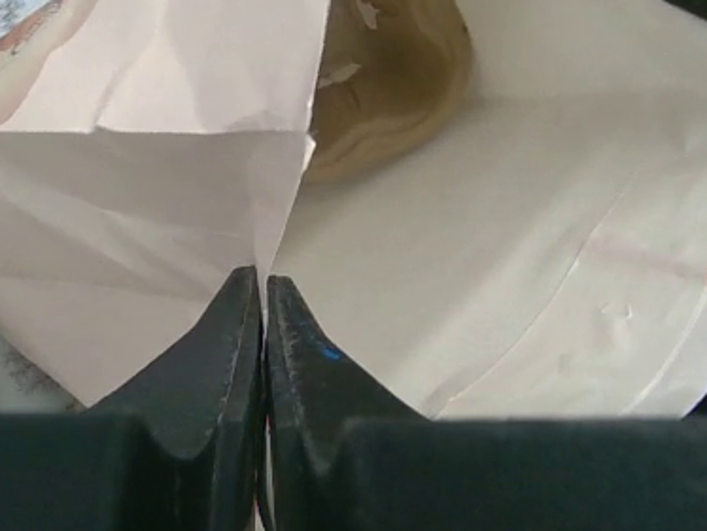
Query: the spot at (647, 178) or the spot at (532, 409) nearer to camera
Result: It looks like the spot at (532, 409) is nearer.
Query: So how far is the spot at (123, 335) from the spot at (639, 16) in m?
Result: My estimate is 0.19 m.
Query: The spot at (123, 335) — depth in m?
Result: 0.19 m.
Query: Distance of the spot at (492, 231) from the lens in m?
Result: It's 0.26 m away.
Query: distance camera the spot at (687, 106)
I need it in m.
Result: The depth is 0.25 m.
Query: So how far away from us is the spot at (639, 16) in this picture in m?
Result: Looks like 0.24 m.
Query: What's the depth to the spot at (437, 371) in m?
Result: Somewhere near 0.23 m.
